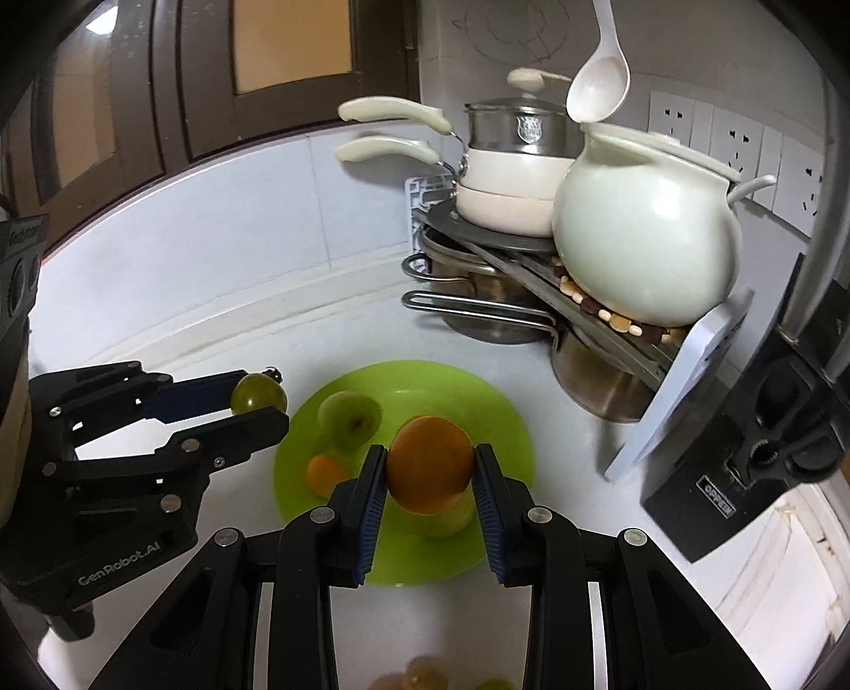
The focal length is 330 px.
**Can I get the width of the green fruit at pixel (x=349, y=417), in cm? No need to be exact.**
Probably around 5 centimetres.

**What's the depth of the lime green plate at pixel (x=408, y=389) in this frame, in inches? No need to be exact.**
13 inches or so.

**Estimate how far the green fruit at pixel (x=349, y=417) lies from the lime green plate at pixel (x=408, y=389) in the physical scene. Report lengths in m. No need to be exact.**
About 0.08 metres apart.

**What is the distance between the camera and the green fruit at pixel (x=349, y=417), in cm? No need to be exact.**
Its depth is about 26 centimetres.

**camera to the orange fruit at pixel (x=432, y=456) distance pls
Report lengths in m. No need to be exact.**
The camera is 0.10 metres from the orange fruit at pixel (x=432, y=456).

